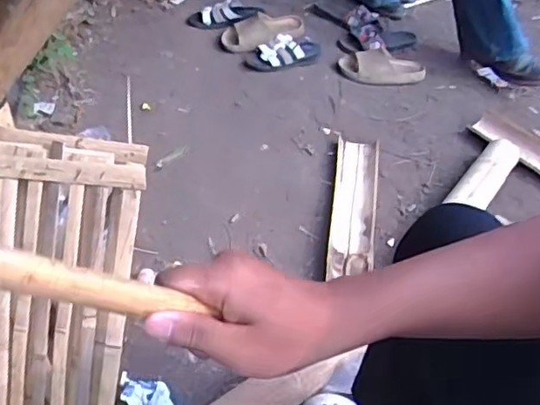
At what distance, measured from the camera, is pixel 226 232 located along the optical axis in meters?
1.28

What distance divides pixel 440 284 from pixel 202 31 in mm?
1551

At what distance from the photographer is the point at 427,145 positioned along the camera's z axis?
1539 mm

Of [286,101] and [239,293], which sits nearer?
[239,293]

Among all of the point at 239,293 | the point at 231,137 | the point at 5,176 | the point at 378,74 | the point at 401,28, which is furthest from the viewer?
the point at 401,28

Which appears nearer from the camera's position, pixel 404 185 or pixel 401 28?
pixel 404 185

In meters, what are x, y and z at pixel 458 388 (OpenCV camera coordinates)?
(0.252, 0.248, 0.768)

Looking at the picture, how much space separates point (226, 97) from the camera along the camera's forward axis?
5.238 feet

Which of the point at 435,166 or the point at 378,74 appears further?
the point at 378,74

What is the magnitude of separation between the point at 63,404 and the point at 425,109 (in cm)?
120.8

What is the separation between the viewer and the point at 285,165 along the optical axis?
144.4 cm

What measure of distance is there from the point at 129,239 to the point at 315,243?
54.5cm

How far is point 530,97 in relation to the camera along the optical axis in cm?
171.2

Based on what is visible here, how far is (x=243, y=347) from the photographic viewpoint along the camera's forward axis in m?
0.34

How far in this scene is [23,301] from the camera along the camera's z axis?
0.82 m

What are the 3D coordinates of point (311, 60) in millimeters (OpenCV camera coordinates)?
(124, -423, 1736)

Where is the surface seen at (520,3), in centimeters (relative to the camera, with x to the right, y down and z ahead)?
(94.0, -74.5, 217.0)

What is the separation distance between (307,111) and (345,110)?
0.11 metres

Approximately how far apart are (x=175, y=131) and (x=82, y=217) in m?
0.74

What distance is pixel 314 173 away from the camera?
56.38 inches

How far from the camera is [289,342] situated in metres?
0.35

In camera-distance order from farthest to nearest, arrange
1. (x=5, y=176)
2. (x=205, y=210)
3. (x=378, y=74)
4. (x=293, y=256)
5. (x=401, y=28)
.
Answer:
1. (x=401, y=28)
2. (x=378, y=74)
3. (x=205, y=210)
4. (x=293, y=256)
5. (x=5, y=176)

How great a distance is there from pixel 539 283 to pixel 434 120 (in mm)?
1230
